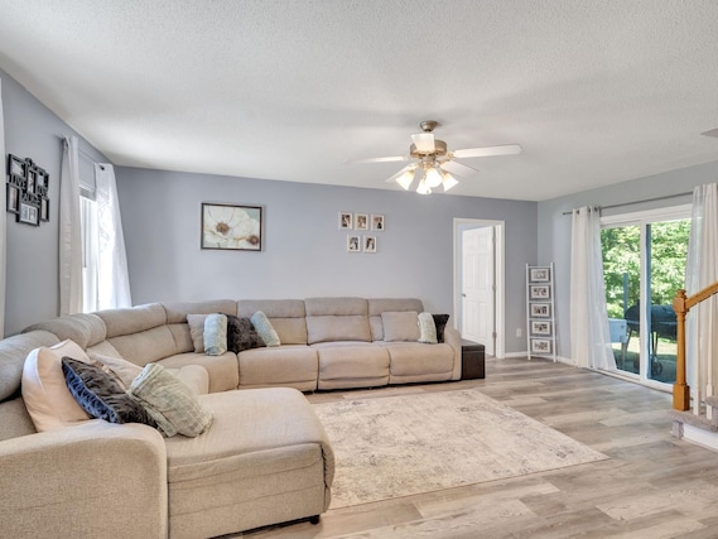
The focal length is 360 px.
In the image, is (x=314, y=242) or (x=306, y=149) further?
(x=314, y=242)

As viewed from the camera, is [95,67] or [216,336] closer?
[95,67]

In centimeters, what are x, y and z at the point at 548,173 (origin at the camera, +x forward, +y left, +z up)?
(405, -212, 107)

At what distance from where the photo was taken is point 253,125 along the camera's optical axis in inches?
109

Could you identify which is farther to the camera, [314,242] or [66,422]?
[314,242]

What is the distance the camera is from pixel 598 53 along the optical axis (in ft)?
5.96

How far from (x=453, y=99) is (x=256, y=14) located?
126cm

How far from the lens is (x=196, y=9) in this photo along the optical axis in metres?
1.54

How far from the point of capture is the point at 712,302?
3266 mm

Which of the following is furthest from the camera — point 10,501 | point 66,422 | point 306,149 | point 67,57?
point 306,149

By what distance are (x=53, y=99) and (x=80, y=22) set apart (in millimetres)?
1082

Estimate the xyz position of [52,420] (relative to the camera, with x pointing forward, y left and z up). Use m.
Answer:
(1.52, 1.30, -0.64)

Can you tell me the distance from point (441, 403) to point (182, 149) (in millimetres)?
3450

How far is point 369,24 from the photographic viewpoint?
5.30 feet

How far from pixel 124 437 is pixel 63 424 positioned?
41 centimetres

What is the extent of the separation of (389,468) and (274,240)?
9.99 feet

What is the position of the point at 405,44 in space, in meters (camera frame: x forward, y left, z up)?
(1.75, -0.23, 1.09)

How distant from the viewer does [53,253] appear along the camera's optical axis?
8.56 ft

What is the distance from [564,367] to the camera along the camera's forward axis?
4862 mm

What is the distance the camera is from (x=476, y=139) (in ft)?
9.66

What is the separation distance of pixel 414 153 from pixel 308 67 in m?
0.92

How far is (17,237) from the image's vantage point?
7.25 feet

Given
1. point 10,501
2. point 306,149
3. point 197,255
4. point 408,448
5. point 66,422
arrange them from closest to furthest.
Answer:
point 10,501
point 66,422
point 408,448
point 306,149
point 197,255
